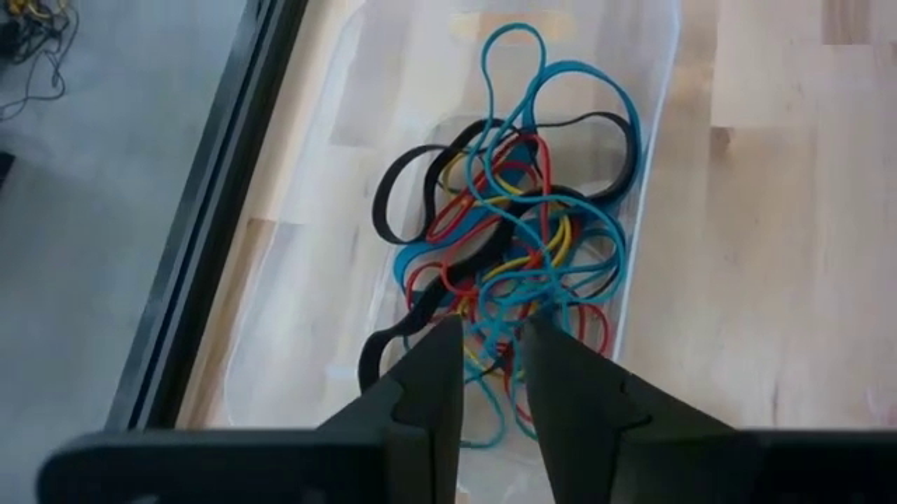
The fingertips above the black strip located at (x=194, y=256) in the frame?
No.
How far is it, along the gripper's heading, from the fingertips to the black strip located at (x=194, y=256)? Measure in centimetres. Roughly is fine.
Around 17cm to go.
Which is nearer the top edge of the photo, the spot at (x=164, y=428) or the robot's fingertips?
The robot's fingertips are nearer the top of the photo than the spot at (x=164, y=428).
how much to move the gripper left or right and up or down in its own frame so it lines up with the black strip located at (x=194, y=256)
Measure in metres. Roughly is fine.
Move 0.17m to the left and 0.04m down.
